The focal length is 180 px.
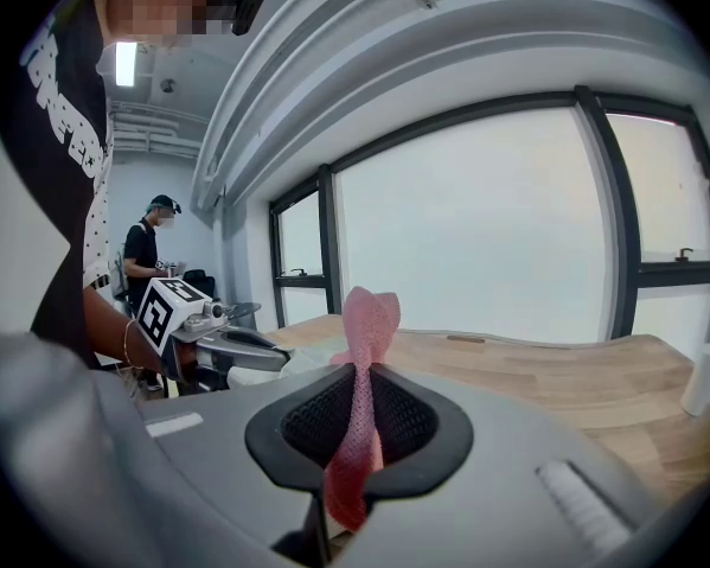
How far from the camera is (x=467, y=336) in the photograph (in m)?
0.52

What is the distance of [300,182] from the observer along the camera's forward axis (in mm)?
1457

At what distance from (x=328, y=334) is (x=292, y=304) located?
50.27 inches

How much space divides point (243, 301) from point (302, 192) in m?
1.41

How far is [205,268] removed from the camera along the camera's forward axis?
2.09m

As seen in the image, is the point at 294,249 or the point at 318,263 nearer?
the point at 318,263

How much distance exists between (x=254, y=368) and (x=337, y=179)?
1.42m

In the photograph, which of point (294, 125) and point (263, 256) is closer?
point (294, 125)

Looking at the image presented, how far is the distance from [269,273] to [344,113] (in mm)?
1630

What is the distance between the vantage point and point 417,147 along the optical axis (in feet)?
2.77

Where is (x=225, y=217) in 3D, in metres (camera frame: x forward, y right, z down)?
(1.994, -1.717, -0.858)

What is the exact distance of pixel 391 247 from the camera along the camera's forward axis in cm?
106.7

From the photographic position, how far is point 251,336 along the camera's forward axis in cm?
22.7

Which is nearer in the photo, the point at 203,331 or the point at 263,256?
the point at 203,331

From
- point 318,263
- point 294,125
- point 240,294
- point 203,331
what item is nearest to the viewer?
point 203,331

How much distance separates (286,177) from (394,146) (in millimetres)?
919

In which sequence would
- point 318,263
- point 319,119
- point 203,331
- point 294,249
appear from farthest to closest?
1. point 294,249
2. point 318,263
3. point 319,119
4. point 203,331

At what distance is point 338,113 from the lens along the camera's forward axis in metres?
0.75

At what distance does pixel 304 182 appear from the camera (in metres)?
1.42

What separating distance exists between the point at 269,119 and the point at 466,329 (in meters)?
1.75

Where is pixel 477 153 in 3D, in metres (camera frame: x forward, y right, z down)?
(0.657, 0.610, -0.651)

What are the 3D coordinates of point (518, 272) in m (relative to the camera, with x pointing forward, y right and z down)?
(0.645, 0.752, -0.047)

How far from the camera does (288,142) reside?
3.517 feet
